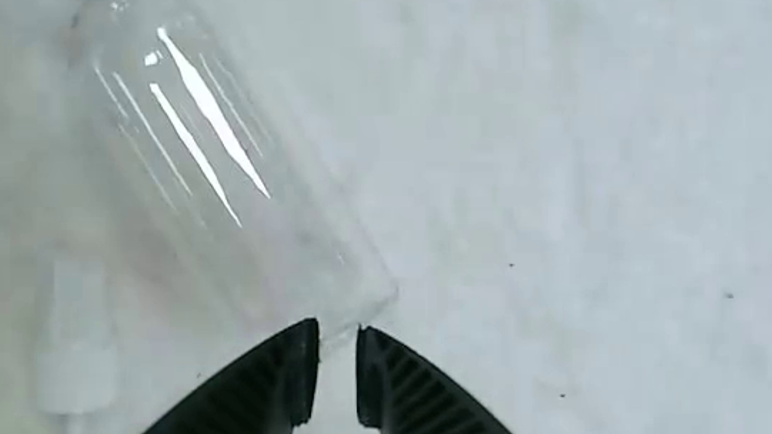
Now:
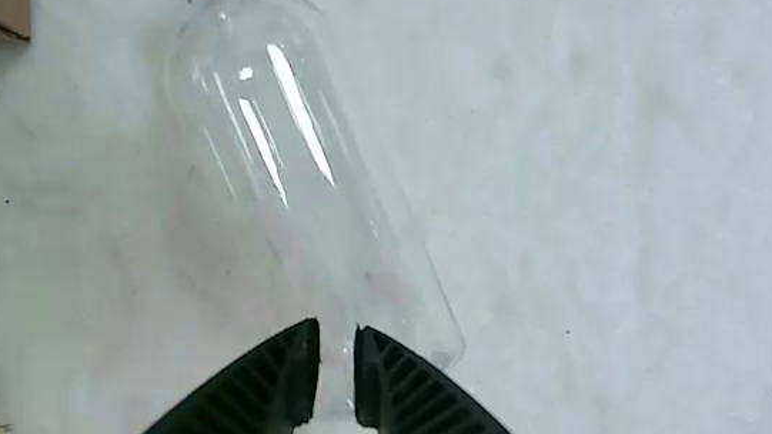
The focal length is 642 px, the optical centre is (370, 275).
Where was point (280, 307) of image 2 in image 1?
[223, 284]
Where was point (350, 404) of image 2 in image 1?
hidden
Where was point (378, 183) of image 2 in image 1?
[297, 150]
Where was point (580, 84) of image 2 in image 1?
[484, 18]
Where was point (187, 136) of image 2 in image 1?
[107, 130]
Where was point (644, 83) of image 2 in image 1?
[550, 6]
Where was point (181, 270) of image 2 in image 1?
[125, 261]
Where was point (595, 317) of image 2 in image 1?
[530, 254]
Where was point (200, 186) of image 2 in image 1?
[128, 177]
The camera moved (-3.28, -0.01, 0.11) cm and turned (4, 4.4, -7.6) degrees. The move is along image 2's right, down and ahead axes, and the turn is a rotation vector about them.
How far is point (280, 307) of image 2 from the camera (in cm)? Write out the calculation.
In image 1: (223, 284)
Lens distortion: small
Corrected for the turn = (223, 284) rotated by (-4, -4.4, 7.6) degrees = (167, 306)
Parallax in x = 167 - 280 = -113 px
Pixels from centre = 167 - 370 = -203 px
Depth = (focal length * move right - pixels from centre * move ahead) / parallax = (642 * (-3.28) - (-203) * 0.11) / (-113) = (-2105.76 - (-22.33)) / (-113) = -2083.43 / (-113) = 18.4 cm
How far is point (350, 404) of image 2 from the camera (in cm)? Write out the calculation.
In image 1: hidden, so can't triangulate
Estimated depth ≈ 18.5 cm
